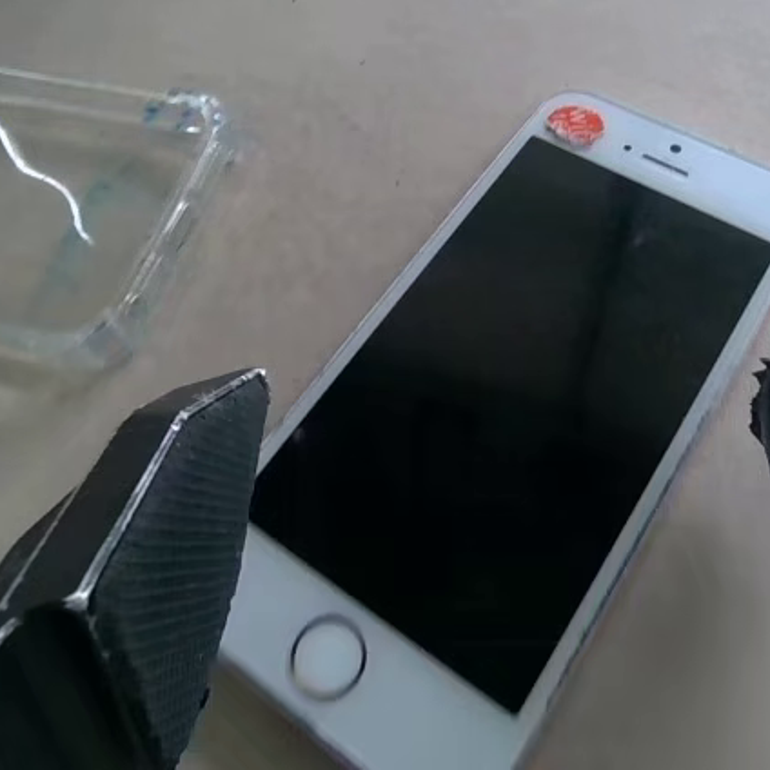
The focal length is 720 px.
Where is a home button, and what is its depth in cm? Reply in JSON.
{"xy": [329, 652], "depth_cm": 9.9}
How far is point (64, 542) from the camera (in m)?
0.061
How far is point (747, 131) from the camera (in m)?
0.154
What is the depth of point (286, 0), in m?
0.187
